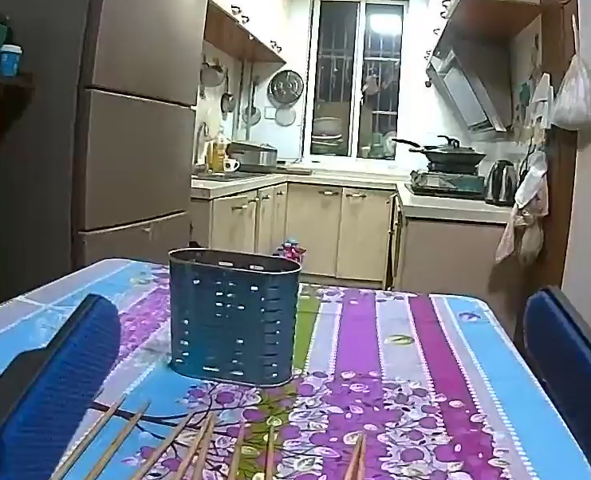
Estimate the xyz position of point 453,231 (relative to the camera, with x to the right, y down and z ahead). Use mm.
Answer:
(617, -23, 1858)

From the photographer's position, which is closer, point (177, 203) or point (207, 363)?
point (207, 363)

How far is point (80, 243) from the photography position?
1126 millimetres

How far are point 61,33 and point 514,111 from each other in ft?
6.828

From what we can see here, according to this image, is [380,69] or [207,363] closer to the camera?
[207,363]

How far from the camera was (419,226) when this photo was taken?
1.879 metres

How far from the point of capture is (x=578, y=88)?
137.7cm

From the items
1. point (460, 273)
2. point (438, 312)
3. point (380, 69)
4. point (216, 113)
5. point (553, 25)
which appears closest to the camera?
point (438, 312)

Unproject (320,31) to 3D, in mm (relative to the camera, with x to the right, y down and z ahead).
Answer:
(192, -1689, 3730)

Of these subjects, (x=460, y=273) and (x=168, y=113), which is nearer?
(x=168, y=113)

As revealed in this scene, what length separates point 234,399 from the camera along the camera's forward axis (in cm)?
51.6

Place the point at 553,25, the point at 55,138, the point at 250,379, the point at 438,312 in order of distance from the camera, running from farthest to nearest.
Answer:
the point at 553,25 → the point at 55,138 → the point at 438,312 → the point at 250,379

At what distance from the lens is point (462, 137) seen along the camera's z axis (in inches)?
129.08

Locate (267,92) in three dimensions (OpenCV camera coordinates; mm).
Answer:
(-229, -1169, 3768)

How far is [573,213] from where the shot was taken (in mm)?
1493

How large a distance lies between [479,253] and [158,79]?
1.353 m

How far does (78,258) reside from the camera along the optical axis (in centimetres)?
113.4

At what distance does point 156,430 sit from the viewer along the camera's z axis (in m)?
0.438

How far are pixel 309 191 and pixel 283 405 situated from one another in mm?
2971

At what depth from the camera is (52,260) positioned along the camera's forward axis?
1.161 metres

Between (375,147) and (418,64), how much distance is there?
757 mm

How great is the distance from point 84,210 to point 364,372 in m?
0.817

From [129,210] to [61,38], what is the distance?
1.625 feet
